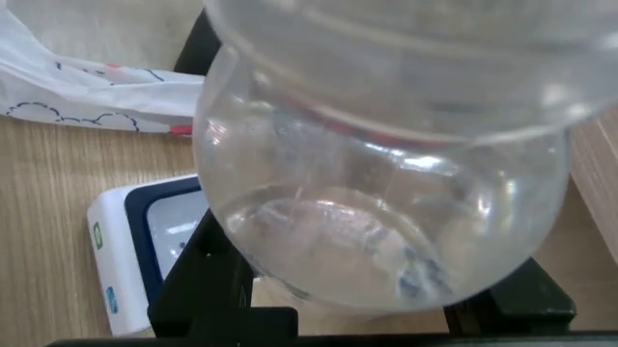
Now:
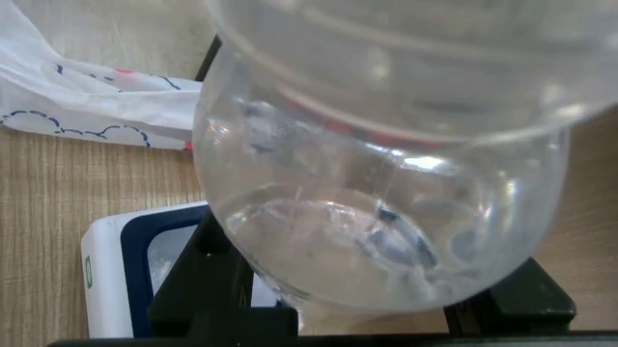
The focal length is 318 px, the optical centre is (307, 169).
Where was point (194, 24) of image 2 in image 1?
[169, 18]
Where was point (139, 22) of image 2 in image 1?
[118, 18]
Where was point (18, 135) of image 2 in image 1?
[22, 124]
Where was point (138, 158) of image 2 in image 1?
[128, 141]
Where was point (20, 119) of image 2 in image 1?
[25, 109]
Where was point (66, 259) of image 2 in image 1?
[74, 228]
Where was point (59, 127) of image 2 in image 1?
[59, 116]
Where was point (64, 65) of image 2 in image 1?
[61, 62]
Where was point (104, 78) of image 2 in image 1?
[96, 72]
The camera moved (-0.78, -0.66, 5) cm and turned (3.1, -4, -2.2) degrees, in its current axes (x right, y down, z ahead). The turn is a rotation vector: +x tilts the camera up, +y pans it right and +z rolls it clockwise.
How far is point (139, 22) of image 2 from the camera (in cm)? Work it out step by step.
Same point in image 1: (118, 18)
Lens distortion: small
Corrected for the turn = (118, 18) rotated by (-3.1, 4, 2.2) degrees = (156, 37)
Shift in x = 156 - 139 = 17 px
Pixels from centre = 156 - 307 = -151 px
Depth = (focal length * move right - pixels from centre * move ahead) / shift = (318 * (-0.78) - (-151) * 5) / 17 = (-248.04 - (-755)) / 17 = 506.96 / 17 = 29.8 cm
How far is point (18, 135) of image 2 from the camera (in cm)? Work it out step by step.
Same point in image 1: (22, 124)
Lens distortion: small
Corrected for the turn = (22, 124) rotated by (-3.1, 4, 2.2) degrees = (63, 134)
Shift in x = 63 - 18 = 45 px
Pixels from centre = 63 - 307 = -244 px
Depth = (focal length * move right - pixels from centre * move ahead) / shift = (318 * (-0.78) - (-244) * 5) / 45 = (-248.04 - (-1220)) / 45 = 971.96 / 45 = 21.6 cm
